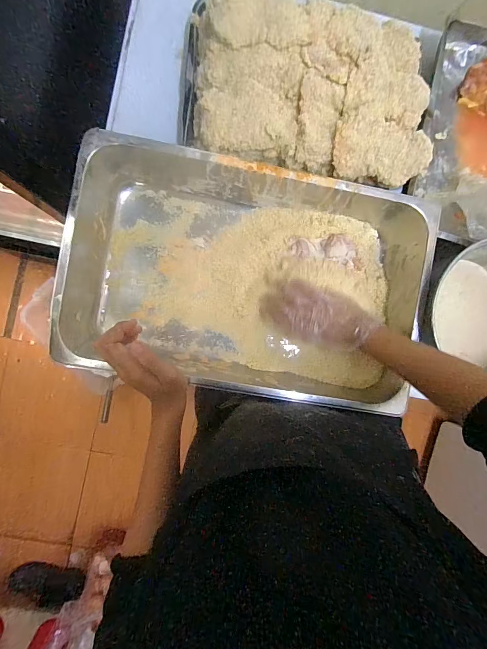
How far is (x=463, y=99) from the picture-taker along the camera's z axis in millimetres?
598

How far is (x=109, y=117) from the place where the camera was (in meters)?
0.547

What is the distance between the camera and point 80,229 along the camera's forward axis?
468mm

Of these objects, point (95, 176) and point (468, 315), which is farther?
point (468, 315)

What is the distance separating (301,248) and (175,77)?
1.248 feet

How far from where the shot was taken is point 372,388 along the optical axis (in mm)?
541

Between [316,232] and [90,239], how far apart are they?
14.02 inches

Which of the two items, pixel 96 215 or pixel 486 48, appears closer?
pixel 96 215

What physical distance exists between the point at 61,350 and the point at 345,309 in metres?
0.406

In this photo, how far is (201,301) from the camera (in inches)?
22.13

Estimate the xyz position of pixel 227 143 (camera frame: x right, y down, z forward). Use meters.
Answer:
(-0.023, -0.264, 0.480)

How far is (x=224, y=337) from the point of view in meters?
0.567

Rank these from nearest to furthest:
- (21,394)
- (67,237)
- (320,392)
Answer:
(67,237) < (320,392) < (21,394)

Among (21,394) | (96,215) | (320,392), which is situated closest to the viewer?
(96,215)

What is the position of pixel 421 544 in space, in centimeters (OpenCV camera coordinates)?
(19.9, 24.6, 36.8)

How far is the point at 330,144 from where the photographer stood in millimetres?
491

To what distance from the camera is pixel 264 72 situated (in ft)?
1.546

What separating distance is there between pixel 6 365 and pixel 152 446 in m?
1.220

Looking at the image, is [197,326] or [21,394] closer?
[197,326]

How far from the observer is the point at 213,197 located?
55.4 centimetres

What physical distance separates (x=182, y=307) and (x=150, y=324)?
0.060 metres

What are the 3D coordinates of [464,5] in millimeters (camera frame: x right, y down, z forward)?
(410, -592, 612)

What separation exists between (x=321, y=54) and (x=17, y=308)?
1414mm
